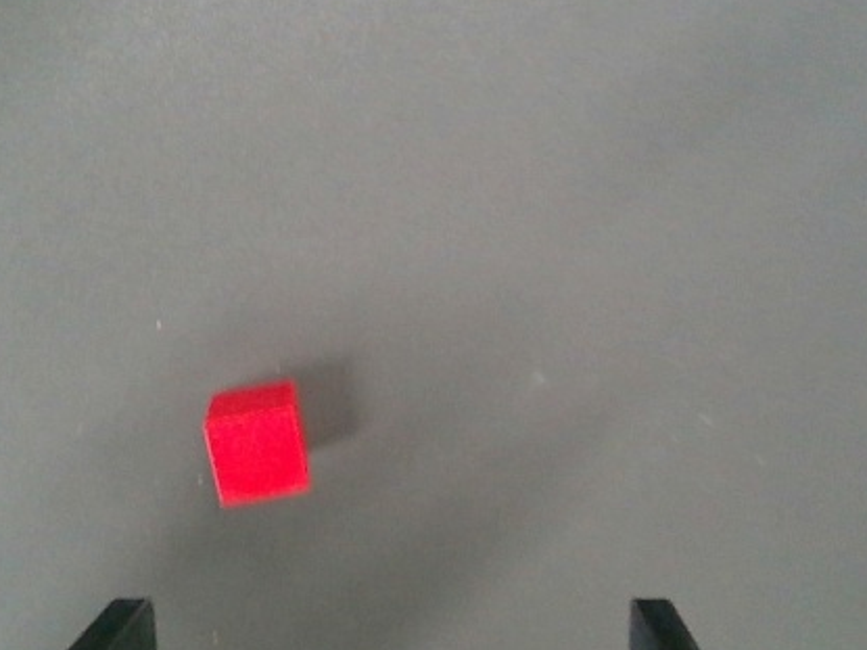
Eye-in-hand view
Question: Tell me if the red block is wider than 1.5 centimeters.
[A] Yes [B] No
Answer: [A] Yes

